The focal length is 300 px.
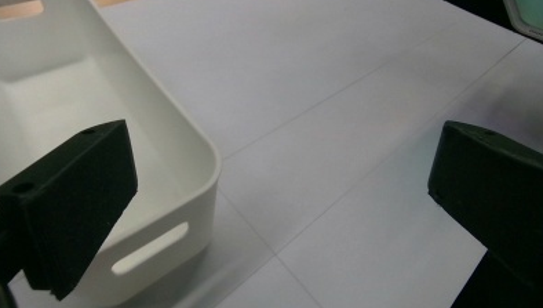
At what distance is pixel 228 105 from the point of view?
0.313 m

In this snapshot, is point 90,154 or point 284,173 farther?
point 284,173

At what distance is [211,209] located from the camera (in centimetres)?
16.6

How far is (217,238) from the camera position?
8.81 inches

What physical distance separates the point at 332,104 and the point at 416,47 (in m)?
0.198

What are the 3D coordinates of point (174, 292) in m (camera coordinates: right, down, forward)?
(-0.065, 0.092, 0.197)

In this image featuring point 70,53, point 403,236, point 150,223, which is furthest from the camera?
point 70,53

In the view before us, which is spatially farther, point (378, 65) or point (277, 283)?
point (378, 65)

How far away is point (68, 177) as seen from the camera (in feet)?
0.201

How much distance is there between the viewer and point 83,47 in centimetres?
30.4

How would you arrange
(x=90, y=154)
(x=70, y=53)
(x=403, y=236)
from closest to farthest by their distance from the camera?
(x=90, y=154) < (x=403, y=236) < (x=70, y=53)

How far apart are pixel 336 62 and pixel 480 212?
338mm

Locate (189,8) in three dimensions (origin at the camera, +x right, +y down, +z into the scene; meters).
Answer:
(-0.116, -0.204, 0.419)

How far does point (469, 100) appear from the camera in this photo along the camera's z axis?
1.224ft

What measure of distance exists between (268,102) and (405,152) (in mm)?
150

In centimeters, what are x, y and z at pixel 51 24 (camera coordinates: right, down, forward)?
(-21.2, -12.5, 28.1)

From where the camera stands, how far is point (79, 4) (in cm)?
25.8

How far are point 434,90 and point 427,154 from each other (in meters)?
0.113

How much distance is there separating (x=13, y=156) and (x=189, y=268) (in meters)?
0.168

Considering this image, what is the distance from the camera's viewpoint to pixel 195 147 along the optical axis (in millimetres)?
177

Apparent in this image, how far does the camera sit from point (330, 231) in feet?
0.789

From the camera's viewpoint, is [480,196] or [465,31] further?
[465,31]

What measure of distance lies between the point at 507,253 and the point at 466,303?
0.199 meters
